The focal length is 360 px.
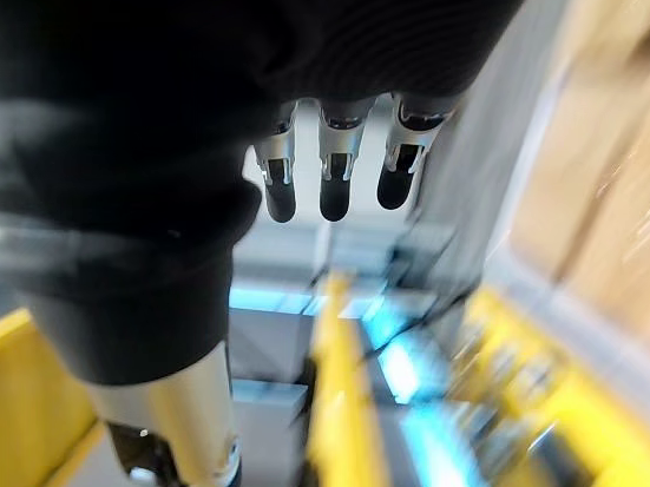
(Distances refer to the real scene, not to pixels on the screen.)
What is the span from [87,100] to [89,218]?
0.02 metres

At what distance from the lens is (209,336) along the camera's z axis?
0.243 ft

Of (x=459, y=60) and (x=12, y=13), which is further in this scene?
(x=459, y=60)

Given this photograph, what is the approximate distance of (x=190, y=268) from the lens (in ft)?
0.20

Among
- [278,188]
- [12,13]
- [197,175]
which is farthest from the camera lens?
[278,188]

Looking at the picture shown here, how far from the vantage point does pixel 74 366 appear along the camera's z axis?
6.8 cm

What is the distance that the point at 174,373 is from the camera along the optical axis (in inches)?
2.85

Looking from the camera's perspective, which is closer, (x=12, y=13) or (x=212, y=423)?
(x=12, y=13)

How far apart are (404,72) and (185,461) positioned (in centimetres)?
10.5

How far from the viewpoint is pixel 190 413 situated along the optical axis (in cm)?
8.1

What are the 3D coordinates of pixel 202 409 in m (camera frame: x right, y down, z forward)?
(-0.030, 0.040, 0.083)

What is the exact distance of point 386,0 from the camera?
55 millimetres

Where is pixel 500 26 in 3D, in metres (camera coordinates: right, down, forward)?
(0.035, -0.044, 0.077)

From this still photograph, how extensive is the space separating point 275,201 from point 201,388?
0.360 feet

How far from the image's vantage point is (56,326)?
6.1 centimetres

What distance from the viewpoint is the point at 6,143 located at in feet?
0.14

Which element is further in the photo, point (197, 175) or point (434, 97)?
point (434, 97)

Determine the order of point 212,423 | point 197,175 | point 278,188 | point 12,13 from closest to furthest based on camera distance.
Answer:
1. point 12,13
2. point 197,175
3. point 212,423
4. point 278,188

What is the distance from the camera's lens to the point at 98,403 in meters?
0.08

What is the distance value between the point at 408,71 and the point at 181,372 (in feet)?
0.25

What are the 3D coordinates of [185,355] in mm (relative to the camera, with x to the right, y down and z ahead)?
(-29, 23, 72)
